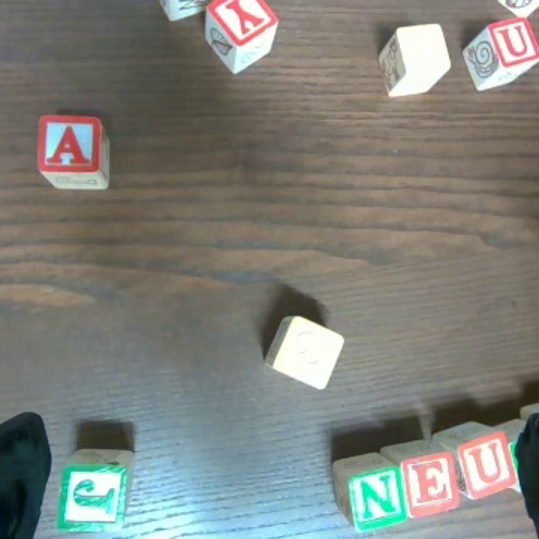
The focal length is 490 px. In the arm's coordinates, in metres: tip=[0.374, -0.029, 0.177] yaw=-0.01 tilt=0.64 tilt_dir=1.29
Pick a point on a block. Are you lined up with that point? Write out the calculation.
Block: at (74, 153)
Where the gripper would land, going straight down: (213, 379)
Offset right in the image ≈ -0.076 m
Offset up in the image ≈ 0.114 m
Image right, in the arm's axes = (cos(yaw), sin(yaw)) = (cos(-0.01), sin(-0.01)) = (1.000, -0.010)
Image up, in the arm's axes = (-sin(yaw), cos(yaw)) = (0.010, 1.000)
Move = offset right × image right + offset up × image up = -0.076 × (1.000, -0.010) + 0.114 × (0.010, 1.000) = (-0.075, 0.115) m
Target = tip + move = (0.374, -0.029) + (-0.075, 0.115) = (0.299, 0.086) m
Distance to move = √((-0.075)² + 0.115²) = 0.137 m
Lined up (within 0.02 m)? 0.137 ≥ 0.02, so no
